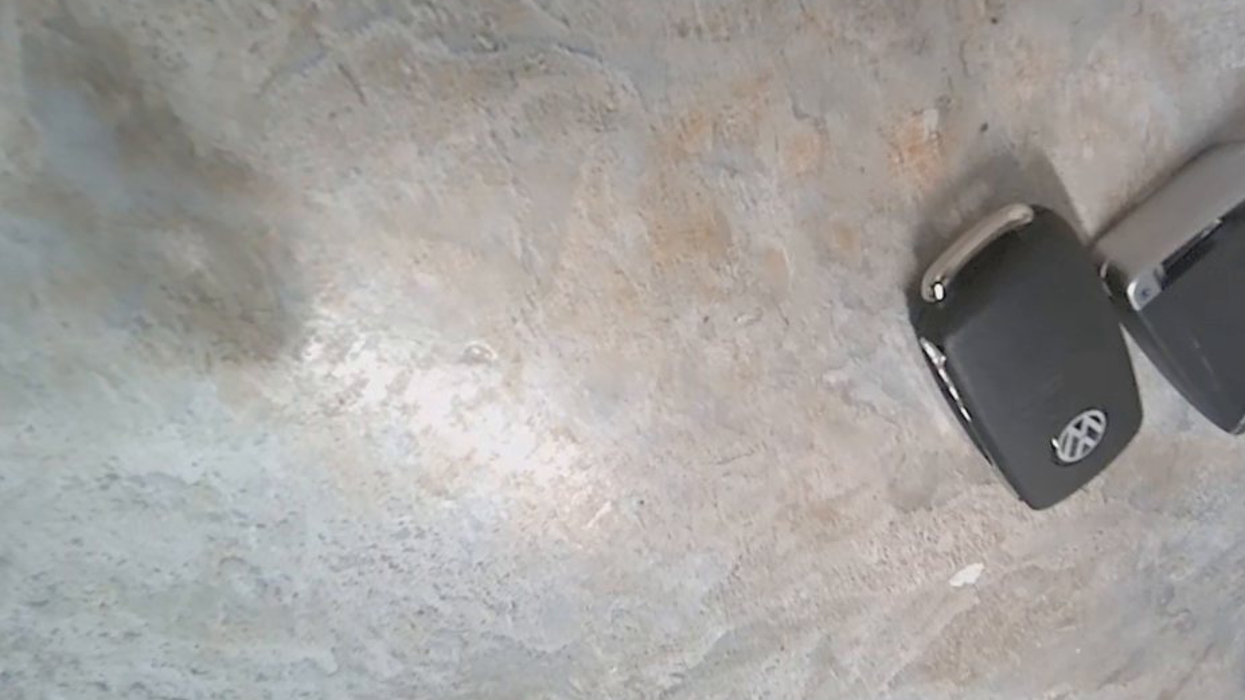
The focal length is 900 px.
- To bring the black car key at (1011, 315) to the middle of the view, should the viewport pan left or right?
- Right.
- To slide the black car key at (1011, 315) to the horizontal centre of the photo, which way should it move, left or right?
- Left.
